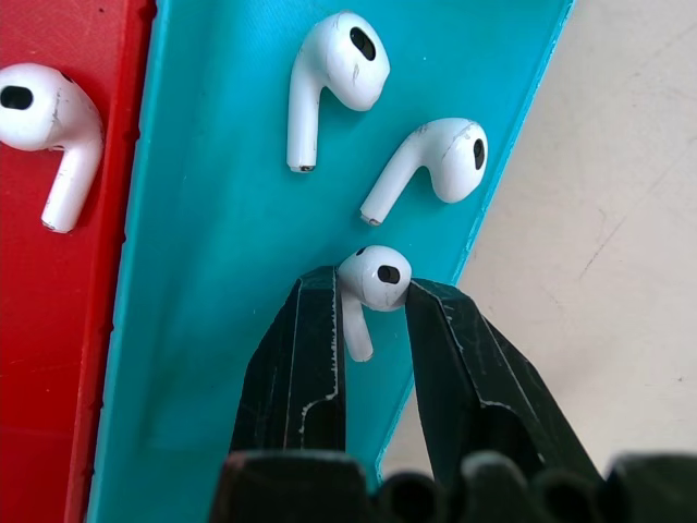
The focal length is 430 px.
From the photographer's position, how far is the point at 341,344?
70 millimetres

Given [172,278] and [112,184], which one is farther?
[172,278]

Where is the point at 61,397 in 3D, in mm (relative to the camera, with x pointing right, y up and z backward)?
(-70, -34, -105)

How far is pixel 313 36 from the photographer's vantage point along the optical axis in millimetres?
81

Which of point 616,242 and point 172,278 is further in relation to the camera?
point 616,242

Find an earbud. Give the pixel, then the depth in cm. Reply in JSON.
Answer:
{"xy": [371, 284], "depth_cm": 9.1}

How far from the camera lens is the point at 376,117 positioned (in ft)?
0.307

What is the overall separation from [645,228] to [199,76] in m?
0.119

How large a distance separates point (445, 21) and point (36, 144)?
8.2 centimetres

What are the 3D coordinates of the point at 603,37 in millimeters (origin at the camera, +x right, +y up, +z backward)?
(60, 51, -97)

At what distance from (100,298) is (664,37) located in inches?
5.16

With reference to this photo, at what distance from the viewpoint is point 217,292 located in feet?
0.328

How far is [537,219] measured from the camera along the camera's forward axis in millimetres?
111

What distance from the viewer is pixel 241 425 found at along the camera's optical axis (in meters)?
0.060

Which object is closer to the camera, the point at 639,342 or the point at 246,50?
the point at 246,50

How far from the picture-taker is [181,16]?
0.061 meters

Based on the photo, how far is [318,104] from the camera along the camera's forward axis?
3.47 inches

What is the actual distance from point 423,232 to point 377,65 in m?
0.041

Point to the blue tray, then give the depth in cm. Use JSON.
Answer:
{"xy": [208, 217], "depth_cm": 9.3}
